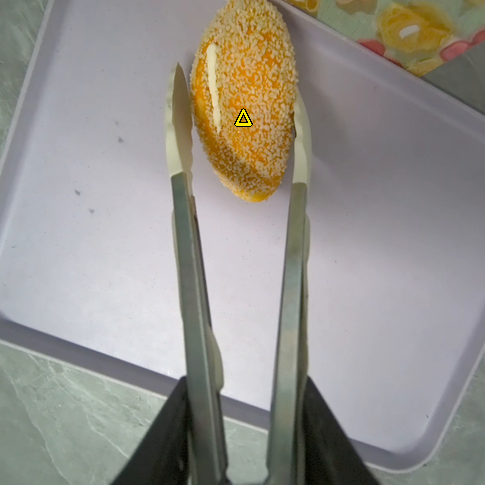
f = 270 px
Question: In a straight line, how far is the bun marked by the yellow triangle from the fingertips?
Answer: The gap is 122 mm.

